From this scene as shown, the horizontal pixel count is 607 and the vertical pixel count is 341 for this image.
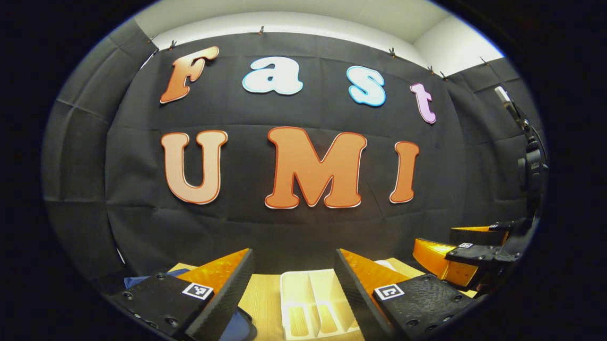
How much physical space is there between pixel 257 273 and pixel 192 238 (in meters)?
0.337

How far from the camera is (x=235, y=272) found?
0.279ft

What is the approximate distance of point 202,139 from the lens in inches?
21.30

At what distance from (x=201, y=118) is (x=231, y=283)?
0.657 meters

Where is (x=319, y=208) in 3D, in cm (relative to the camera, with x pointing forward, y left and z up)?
(62.3, -6.0, -16.1)

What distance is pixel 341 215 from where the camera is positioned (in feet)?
2.111

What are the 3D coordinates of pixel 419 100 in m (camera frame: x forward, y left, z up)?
(0.684, -0.636, 0.429)

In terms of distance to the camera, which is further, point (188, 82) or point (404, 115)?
point (404, 115)

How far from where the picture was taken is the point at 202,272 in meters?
0.077

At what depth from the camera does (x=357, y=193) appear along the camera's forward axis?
639 mm

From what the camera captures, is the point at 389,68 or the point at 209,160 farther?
the point at 389,68

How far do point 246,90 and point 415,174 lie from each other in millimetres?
852

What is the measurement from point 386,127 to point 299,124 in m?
0.378

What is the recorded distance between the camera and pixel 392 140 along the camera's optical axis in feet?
2.168

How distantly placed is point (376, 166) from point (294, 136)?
0.361 meters

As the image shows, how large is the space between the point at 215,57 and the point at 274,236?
36.24 inches

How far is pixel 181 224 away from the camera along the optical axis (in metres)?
0.558

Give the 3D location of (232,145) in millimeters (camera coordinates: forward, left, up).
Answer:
(558, 252, 102)

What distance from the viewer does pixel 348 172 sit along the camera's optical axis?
622 millimetres

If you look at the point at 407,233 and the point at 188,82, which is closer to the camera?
the point at 188,82

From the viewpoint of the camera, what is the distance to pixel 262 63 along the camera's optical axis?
1.827ft
